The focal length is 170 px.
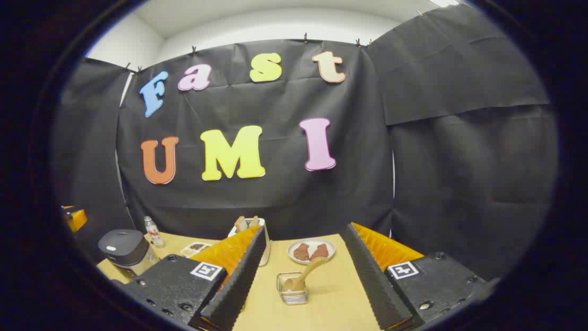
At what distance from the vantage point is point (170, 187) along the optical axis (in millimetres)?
808

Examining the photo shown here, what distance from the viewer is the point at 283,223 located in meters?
0.869

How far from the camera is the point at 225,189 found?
2.786ft

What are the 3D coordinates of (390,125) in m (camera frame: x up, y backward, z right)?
(0.267, -0.882, 0.575)

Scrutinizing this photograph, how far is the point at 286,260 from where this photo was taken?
23.86 inches

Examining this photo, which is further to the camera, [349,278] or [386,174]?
[386,174]

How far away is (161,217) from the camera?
79.0cm

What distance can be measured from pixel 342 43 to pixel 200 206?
4.983 ft

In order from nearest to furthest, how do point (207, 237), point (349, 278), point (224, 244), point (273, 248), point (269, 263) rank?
point (224, 244), point (349, 278), point (269, 263), point (273, 248), point (207, 237)

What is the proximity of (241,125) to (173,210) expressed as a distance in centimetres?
70.9

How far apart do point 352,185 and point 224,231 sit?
777 mm

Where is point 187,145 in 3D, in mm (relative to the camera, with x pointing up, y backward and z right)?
(124, -829, -608)

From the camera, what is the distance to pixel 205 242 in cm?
73.6

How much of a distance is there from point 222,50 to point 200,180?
3.178ft

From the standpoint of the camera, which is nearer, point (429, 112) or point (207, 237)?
point (429, 112)

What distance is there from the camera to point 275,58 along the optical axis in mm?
865

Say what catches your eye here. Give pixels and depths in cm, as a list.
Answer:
- wooden spoon (311,266): 35.5 cm
- chopstick holder (292,288): 34.6 cm

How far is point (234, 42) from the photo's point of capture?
848mm
